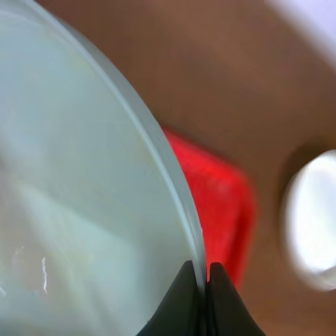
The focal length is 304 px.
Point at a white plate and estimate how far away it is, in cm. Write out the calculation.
Pixel: (330, 220)
Opposite edges: (327, 152), (333, 290)
Span in pixels = √((333 − 327)² + (290 − 152)²) = 138 px
True span ≈ 19.5 cm
Depth = focal length × true span ÷ span in pixels = 304 × 19.5 ÷ 138 = 43.0 cm
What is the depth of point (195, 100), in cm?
33.6
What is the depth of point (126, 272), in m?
0.107
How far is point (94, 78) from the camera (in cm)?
8.7
